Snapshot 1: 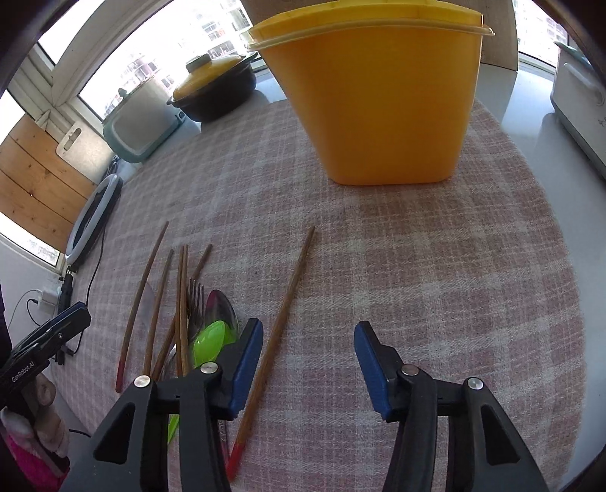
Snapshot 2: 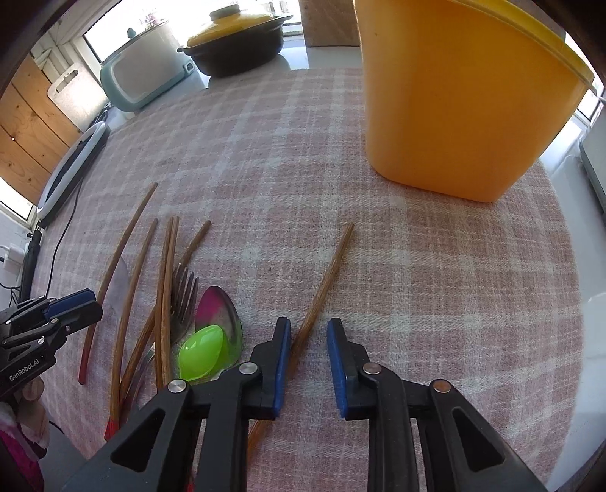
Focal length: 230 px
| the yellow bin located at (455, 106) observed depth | 7.3 cm |
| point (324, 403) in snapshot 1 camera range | 13.2 cm |
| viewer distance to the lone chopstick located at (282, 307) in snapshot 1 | 16.4 cm |
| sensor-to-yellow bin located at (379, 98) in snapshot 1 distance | 10.0 cm |
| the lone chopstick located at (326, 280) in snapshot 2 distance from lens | 13.2 cm |
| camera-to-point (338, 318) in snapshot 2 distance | 12.0 cm |
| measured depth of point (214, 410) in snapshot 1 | 6.2 cm |
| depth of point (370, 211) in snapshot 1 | 17.4 cm |
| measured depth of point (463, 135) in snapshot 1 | 11.8 cm |
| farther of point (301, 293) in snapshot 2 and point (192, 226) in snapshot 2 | Point (192, 226) in snapshot 2 |
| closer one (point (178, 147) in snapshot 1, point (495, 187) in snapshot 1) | Point (495, 187) in snapshot 1 |
